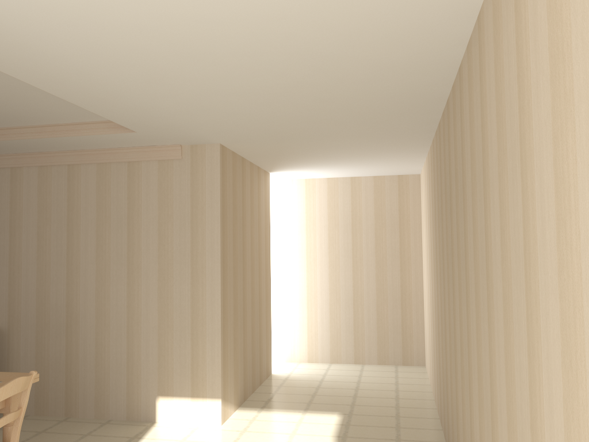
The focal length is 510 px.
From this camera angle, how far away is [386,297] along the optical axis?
6719 millimetres

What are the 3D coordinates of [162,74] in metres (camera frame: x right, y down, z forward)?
(-0.72, -0.80, 2.78)

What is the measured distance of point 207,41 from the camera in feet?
7.72

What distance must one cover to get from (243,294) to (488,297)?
3.44 metres

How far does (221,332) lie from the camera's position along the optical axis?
453 centimetres

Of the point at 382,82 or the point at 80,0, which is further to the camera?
the point at 382,82

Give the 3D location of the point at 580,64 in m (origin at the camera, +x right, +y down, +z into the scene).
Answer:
(0.56, -0.31, 1.00)

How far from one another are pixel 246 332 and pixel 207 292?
935 mm

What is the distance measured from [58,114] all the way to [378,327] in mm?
4607

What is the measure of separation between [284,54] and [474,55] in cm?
89

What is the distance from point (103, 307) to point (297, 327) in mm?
2913

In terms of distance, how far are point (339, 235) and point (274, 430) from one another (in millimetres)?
3091

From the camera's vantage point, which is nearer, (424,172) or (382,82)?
(382,82)

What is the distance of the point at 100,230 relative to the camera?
15.7 ft

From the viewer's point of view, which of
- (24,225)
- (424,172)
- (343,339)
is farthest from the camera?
(343,339)

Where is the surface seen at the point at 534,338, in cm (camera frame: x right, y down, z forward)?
(65, 32, 138)

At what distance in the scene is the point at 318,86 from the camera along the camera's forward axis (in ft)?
9.94

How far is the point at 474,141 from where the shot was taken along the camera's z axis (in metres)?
2.30

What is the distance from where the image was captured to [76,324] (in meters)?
4.78

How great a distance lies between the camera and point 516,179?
1.53 meters

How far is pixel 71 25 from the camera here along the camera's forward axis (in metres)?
2.17

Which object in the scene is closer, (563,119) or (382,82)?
(563,119)

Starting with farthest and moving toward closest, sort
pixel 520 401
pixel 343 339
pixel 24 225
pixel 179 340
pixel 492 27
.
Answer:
pixel 343 339 → pixel 24 225 → pixel 179 340 → pixel 492 27 → pixel 520 401
